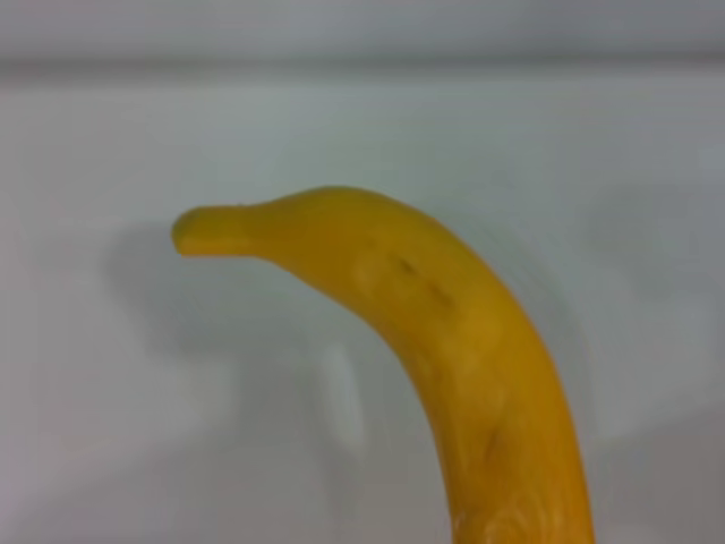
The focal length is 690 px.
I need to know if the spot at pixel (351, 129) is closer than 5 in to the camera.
No
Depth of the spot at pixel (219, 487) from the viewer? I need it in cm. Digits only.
22.9
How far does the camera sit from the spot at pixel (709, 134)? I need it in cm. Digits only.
28.6
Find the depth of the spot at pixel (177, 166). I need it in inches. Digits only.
9.5
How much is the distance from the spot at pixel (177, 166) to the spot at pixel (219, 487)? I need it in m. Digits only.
0.110
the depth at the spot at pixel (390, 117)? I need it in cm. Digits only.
25.5
